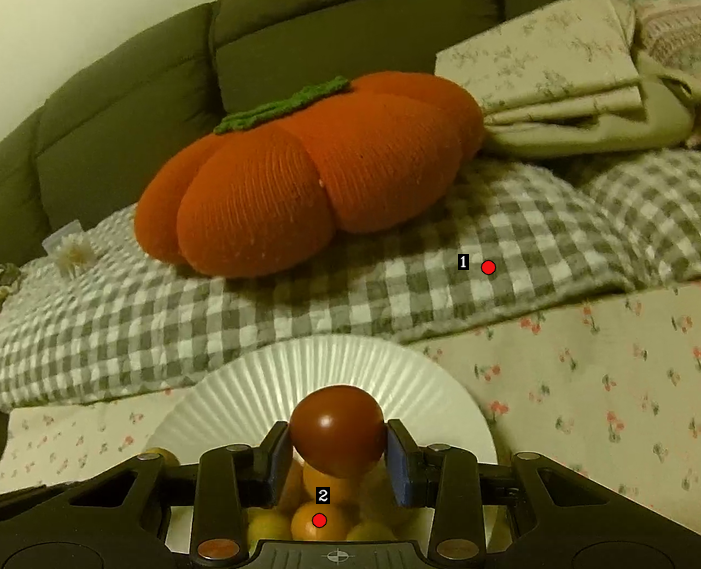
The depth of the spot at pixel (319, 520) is 17.2 centimeters.
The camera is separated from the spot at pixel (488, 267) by 29.7 centimeters.
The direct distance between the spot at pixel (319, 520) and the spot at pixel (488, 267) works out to 21.4 centimeters.
